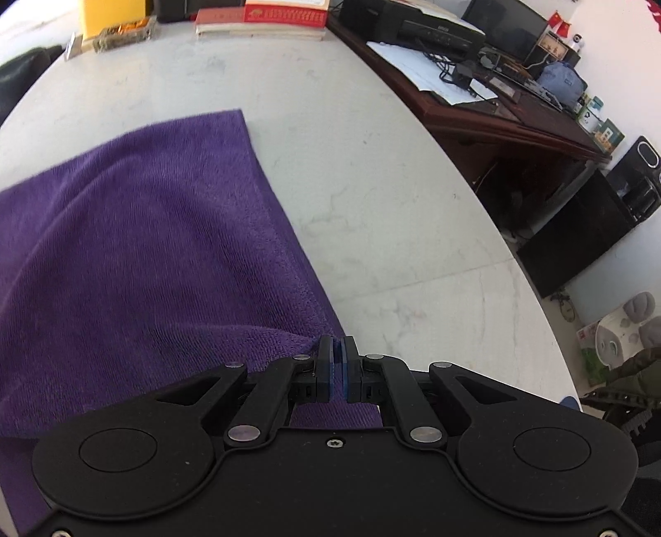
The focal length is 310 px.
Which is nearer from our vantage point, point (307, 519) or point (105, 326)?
point (307, 519)

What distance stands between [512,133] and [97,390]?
889mm

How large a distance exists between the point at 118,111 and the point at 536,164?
1399 mm

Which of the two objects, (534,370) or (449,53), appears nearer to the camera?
(534,370)

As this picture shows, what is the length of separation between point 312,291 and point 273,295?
0.028 metres

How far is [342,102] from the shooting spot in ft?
1.219

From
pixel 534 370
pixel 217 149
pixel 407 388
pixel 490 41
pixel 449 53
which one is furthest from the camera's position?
pixel 490 41

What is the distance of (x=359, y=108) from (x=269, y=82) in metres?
0.132

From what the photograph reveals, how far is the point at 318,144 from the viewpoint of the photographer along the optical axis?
309 mm

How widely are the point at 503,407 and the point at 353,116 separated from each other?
376 mm

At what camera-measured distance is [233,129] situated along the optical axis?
0.288 meters

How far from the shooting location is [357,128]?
34.3cm

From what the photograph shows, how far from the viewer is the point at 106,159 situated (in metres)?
0.221

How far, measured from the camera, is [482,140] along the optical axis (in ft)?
2.184

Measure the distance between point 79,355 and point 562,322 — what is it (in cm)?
186.2

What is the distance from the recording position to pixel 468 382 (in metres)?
0.081

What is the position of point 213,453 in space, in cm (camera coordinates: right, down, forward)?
(-2.4, 3.5, 5.0)

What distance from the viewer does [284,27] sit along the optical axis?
46.4 centimetres

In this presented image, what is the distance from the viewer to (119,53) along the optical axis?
0.374 metres

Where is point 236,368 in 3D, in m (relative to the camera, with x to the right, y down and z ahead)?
(-0.030, 0.029, 0.088)

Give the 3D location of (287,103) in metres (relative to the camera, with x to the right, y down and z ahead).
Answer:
(-0.059, -0.213, 0.343)

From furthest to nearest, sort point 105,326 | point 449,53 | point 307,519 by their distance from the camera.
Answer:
point 449,53
point 105,326
point 307,519

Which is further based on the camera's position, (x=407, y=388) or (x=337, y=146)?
(x=337, y=146)
